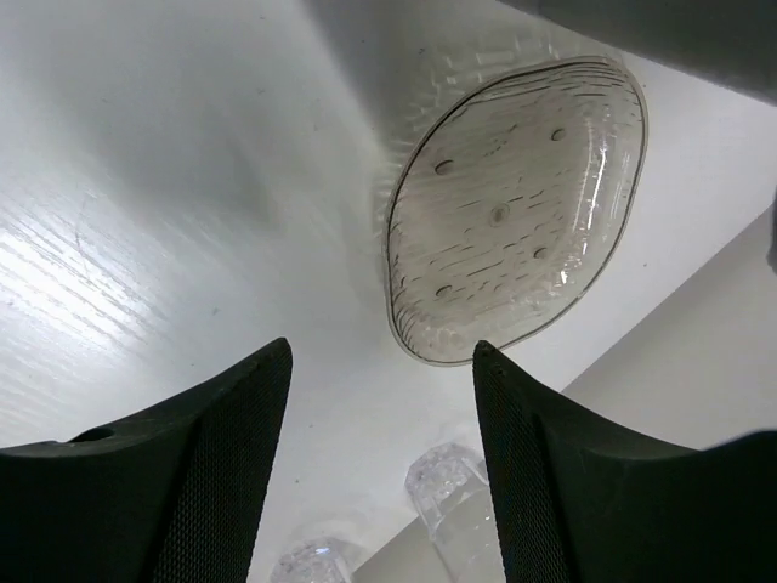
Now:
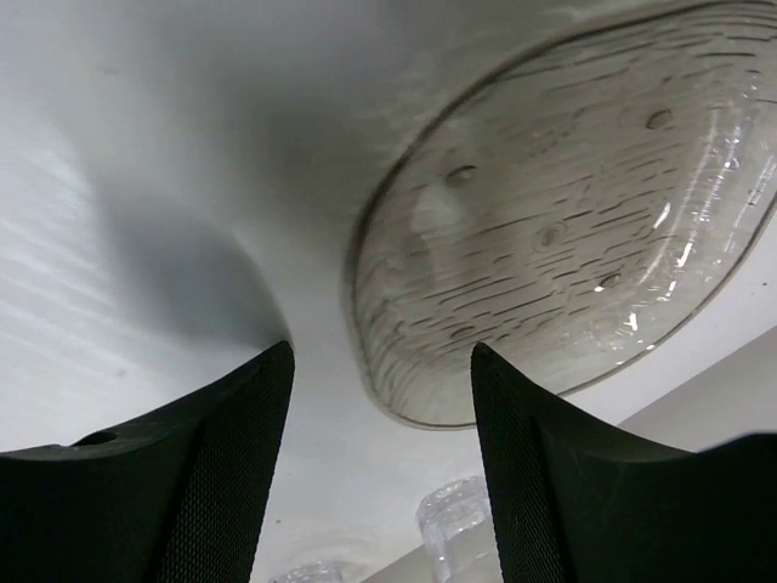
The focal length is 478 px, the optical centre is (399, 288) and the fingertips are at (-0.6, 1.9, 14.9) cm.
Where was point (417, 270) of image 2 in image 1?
[415, 236]
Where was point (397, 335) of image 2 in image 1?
[401, 289]
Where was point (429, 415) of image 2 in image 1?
[425, 353]
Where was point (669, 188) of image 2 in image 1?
[571, 182]
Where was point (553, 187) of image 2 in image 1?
[499, 178]
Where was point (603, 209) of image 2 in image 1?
[531, 195]
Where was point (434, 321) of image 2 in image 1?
[425, 279]
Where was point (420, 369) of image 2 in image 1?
[415, 320]
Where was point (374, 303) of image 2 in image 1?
[393, 259]
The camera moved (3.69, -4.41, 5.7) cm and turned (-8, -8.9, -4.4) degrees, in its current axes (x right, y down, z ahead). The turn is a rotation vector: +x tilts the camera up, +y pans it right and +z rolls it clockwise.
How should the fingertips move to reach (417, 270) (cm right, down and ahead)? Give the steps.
Match in image 1: (415, 236)
Lens distortion: small
Corrected for the turn = (415, 236) rotated by (8, 8.9, 4.4) degrees = (499, 170)
Disparity in y = 170 - 270 = -100 px
Pixels from centre = 170 - 288 = -118 px
Depth = (focal length * move down - pixels from centre * move ahead) / disparity = (478 * (-4.41) - (-118) * 5.7) / (-100) = (-2107.98 - (-672.6)) / (-100) = -1435.38 / (-100) = 14.4 cm
Right of the camera = (x - centre x) * depth / focal length = (417 - 399) * 14.4 / 478 = 0.5 cm
Down from the camera = (y - centre y) * depth / focal length = (270 - 288) * 14.4 / 478 = -0.5 cm
From the fingertips = (right, down, depth) - fingertips = (0.5, -0.5, 14.4) - (-0.6, 1.9, 14.9) = (1.1, -2.4, -0.5) cm
Between the fingers? no
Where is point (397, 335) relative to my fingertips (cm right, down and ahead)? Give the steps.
Match in image 1: (401, 289)
Lens distortion: small
Corrected for the turn = (401, 289) rotated by (8, 8.9, 4.4) degrees = (479, 224)
Disparity in y = 224 - 335 = -111 px
Pixels from centre = 224 - 288 = -64 px
Depth = (focal length * move down - pixels from centre * move ahead) / disparity = (478 * (-4.41) - (-64) * 5.7) / (-111) = (-2107.98 - (-364.8)) / (-111) = -1743.18 / (-111) = 15.7 cm
Right of the camera = (x - centre x) * depth / focal length = (397 - 399) * 15.7 / 478 = -0.1 cm
Down from the camera = (y - centre y) * depth / focal length = (335 - 288) * 15.7 / 478 = 1.5 cm
From the fingertips = (right, down, depth) - fingertips = (-0.1, 1.5, 15.7) - (-0.6, 1.9, 14.9) = (0.5, -0.4, 0.8) cm
Between the fingers? maybe
